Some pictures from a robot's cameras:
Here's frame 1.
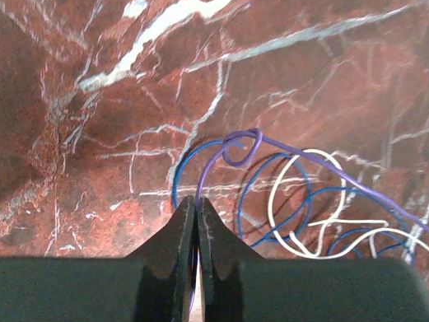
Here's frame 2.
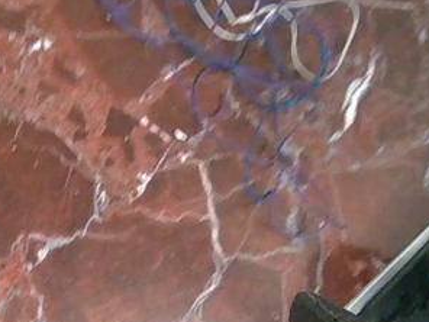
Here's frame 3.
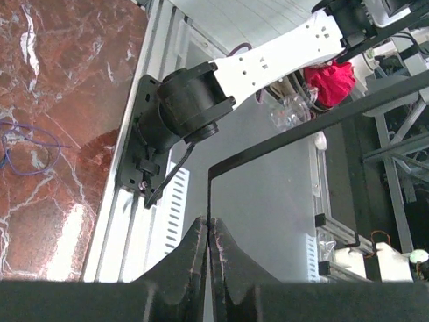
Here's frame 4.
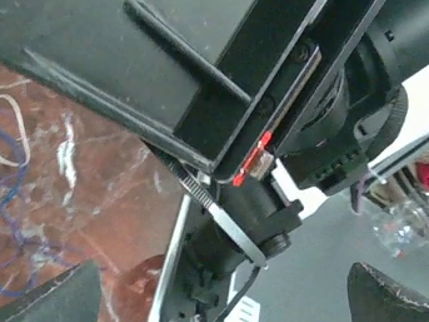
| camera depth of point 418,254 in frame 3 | 88.1cm |
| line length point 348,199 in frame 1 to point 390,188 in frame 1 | 5.4cm |
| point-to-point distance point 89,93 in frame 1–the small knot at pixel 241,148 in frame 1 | 9.8cm |
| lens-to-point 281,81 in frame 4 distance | 14.5cm |
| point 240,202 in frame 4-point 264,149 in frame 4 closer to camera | point 264,149 in frame 4 |
